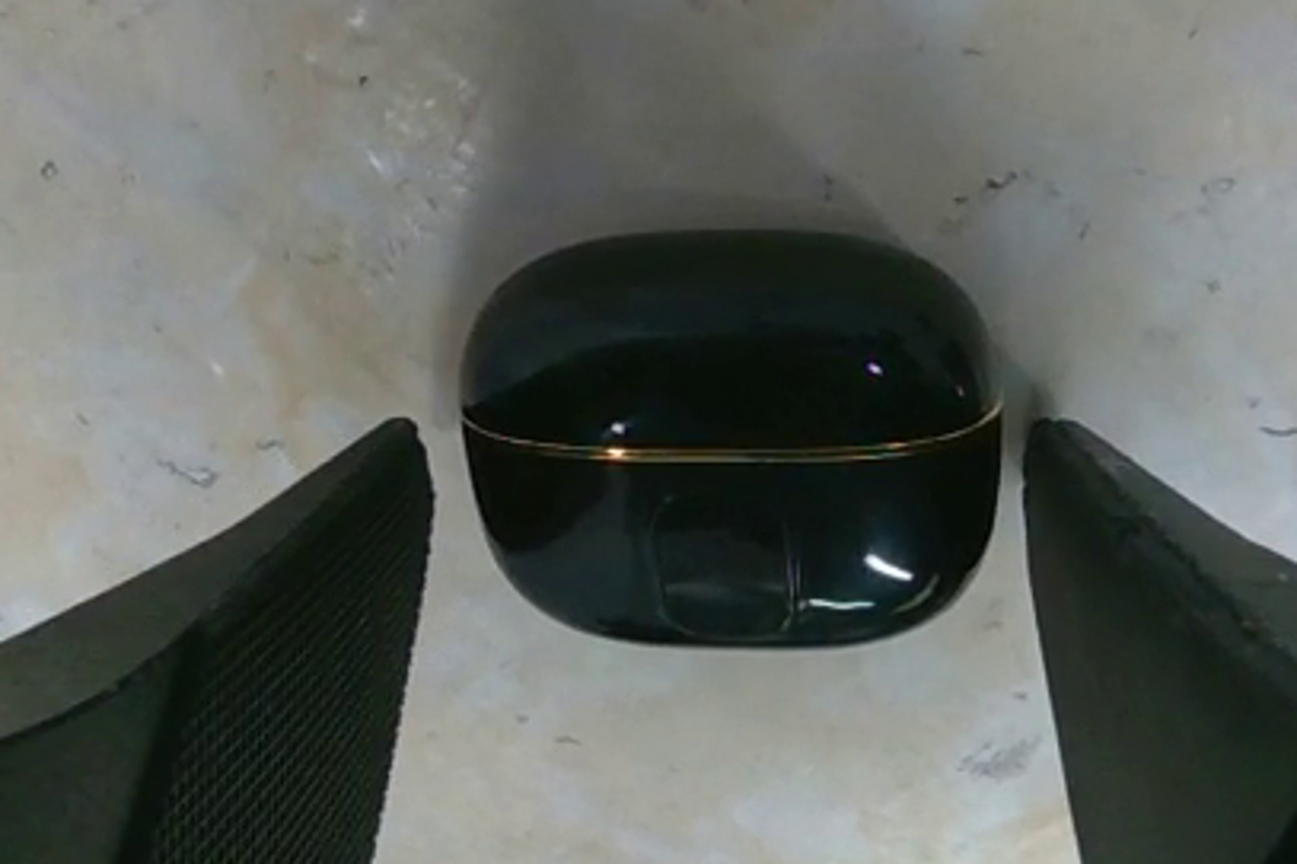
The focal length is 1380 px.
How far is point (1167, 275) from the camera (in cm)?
14.0
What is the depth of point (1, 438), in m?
0.17
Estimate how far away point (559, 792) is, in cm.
18.5
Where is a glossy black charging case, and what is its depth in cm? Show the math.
Pixel: (728, 384)
Opposite edges: (466, 439), (999, 439)
Apparent size = 999 - 466 = 533 px
Actual size ≈ 5.1 cm
Depth = focal length × actual size / apparent size = 1380 × 5.1 / 533 = 13.2 cm
